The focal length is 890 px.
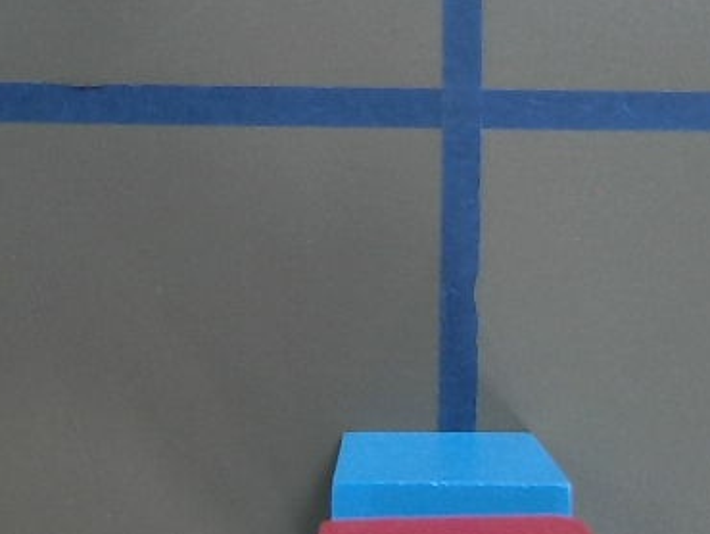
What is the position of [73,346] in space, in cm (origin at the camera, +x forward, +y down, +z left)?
(23.0, 2.0, 7.1)

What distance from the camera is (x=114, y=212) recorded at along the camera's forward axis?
22.8 cm

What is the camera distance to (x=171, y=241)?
22.8 centimetres

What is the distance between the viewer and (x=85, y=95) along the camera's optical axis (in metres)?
0.228

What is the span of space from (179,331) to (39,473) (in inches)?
2.00

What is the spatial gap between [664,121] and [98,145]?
144mm

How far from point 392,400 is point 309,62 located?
0.088 metres

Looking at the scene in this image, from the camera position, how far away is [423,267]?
0.742 ft

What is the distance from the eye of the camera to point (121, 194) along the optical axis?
0.228 metres

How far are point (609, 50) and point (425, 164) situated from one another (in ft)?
0.180

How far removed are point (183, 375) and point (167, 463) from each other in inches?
0.90

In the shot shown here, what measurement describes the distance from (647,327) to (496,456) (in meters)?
0.056

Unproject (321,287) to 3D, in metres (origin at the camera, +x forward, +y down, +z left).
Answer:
(0.227, 0.005, 0.008)

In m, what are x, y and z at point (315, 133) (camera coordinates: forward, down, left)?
(0.226, -0.034, 0.010)

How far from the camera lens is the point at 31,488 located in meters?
0.231

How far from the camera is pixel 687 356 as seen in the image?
0.224m

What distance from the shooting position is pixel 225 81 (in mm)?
227

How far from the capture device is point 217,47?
8.91 inches
